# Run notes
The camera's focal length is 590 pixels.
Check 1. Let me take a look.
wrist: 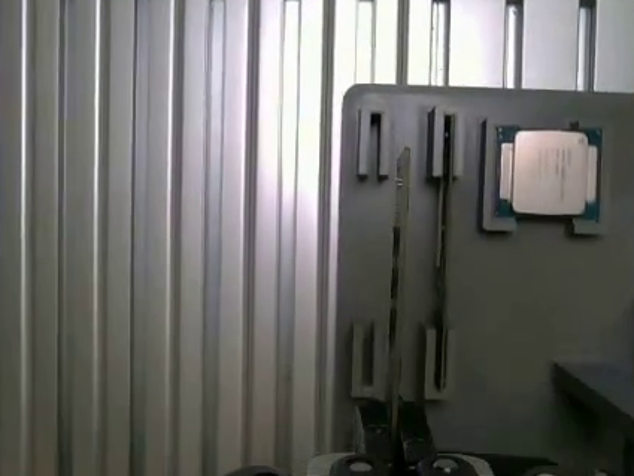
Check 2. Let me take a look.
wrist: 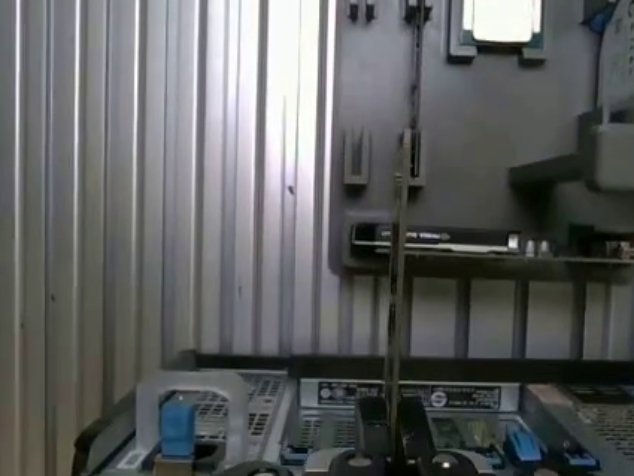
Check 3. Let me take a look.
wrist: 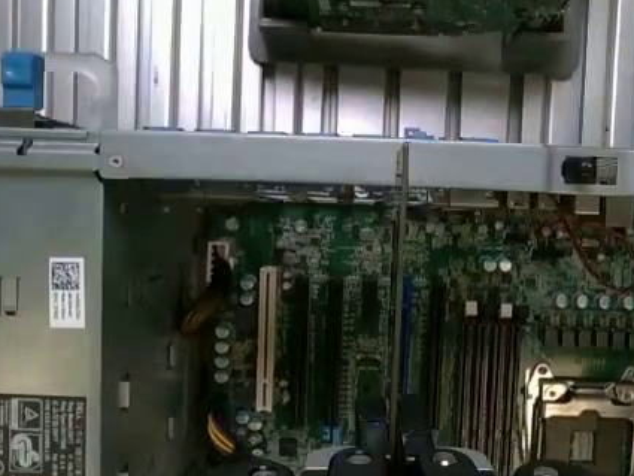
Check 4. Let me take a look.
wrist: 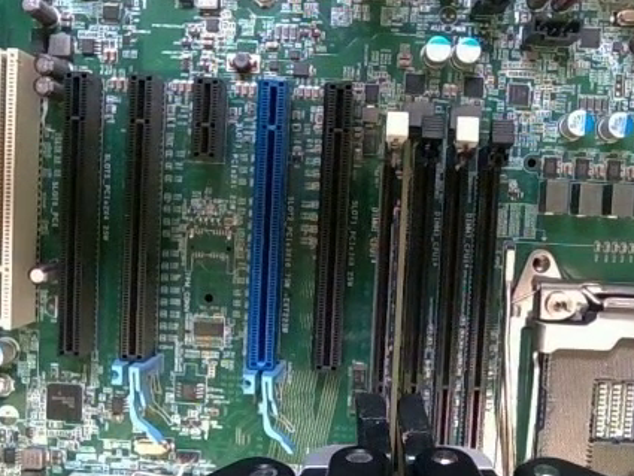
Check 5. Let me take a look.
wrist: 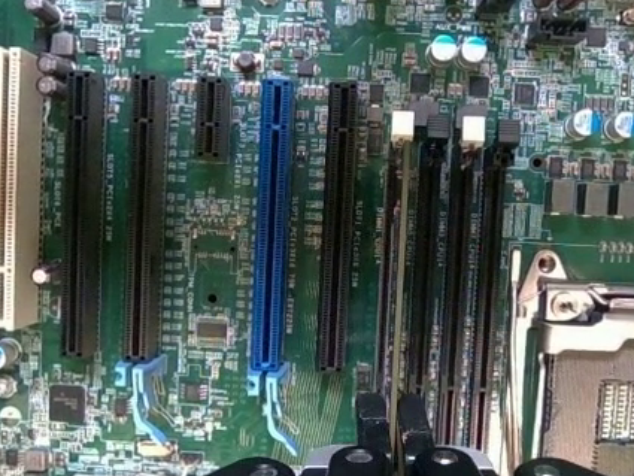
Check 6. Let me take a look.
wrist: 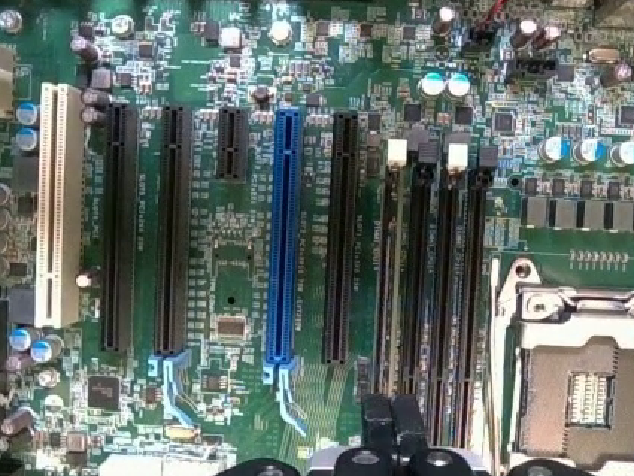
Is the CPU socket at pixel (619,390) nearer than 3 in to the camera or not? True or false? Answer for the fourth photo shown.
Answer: False.
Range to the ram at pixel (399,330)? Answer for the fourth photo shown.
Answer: 7.2 in.
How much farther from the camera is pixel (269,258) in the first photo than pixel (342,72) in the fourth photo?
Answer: 5.1 in.
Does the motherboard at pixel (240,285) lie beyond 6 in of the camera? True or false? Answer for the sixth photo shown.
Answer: True.
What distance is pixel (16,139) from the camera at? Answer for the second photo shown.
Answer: 15.7 in.
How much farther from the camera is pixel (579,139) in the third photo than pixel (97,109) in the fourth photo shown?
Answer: 6.9 in.
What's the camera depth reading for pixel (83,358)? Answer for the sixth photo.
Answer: 8.8 in.
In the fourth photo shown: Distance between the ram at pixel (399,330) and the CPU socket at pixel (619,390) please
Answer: 2.9 in.
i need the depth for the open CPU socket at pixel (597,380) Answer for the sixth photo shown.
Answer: 8.3 in.
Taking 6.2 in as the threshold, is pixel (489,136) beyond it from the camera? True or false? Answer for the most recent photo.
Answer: True.
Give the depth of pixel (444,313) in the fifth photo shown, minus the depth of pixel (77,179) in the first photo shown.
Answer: -5.4 in.
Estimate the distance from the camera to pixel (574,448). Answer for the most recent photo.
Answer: 8.3 in.
